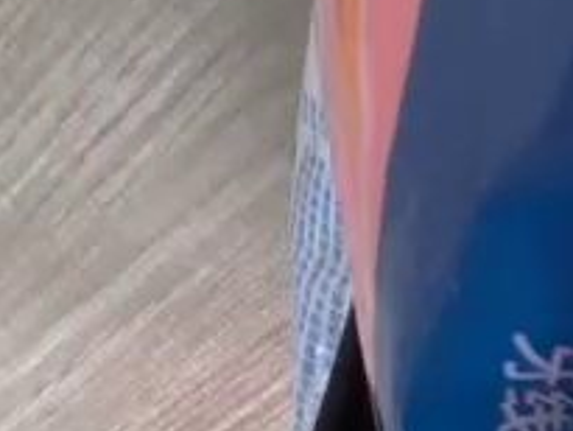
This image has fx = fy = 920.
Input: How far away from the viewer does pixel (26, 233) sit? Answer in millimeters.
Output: 217 millimeters
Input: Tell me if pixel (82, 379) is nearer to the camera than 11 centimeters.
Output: no
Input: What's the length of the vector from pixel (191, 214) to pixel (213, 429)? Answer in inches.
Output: 2.1 inches
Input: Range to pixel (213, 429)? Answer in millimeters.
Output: 217 millimeters
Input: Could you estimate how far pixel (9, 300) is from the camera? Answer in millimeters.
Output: 224 millimeters
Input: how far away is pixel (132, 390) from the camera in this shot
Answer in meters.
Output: 0.221 meters
